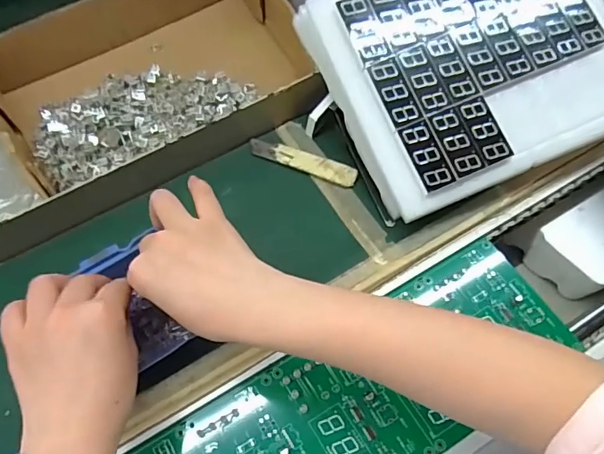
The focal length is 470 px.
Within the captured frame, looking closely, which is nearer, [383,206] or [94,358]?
[94,358]

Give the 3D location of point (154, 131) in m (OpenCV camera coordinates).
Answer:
(-0.184, -0.115, 0.602)

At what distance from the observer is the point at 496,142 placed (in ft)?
1.356

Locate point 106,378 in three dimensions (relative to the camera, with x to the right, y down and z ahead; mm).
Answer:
(-118, 92, 276)

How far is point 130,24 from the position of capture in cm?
65.0

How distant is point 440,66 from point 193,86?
1.104 ft

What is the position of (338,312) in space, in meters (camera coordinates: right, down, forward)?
(0.021, 0.052, 0.276)

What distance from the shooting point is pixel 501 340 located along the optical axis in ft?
0.876

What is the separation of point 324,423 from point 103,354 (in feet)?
0.570

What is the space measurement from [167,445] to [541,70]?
0.447 m

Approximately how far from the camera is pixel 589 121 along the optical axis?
431 mm

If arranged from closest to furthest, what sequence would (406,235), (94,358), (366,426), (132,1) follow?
(94,358) < (366,426) < (406,235) < (132,1)

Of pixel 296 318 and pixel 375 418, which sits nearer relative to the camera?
pixel 296 318

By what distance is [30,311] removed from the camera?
0.974 feet

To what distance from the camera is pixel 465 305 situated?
1.317 feet

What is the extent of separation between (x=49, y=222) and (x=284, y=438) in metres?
0.272

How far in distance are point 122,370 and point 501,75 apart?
1.271 feet

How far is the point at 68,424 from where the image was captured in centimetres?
25.6

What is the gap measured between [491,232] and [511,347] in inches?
7.52

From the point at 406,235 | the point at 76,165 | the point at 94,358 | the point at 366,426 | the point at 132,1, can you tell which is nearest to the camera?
the point at 94,358

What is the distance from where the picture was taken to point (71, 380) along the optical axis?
26.5 cm

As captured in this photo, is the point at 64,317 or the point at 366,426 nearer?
the point at 64,317

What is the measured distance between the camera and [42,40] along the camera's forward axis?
1.971 ft
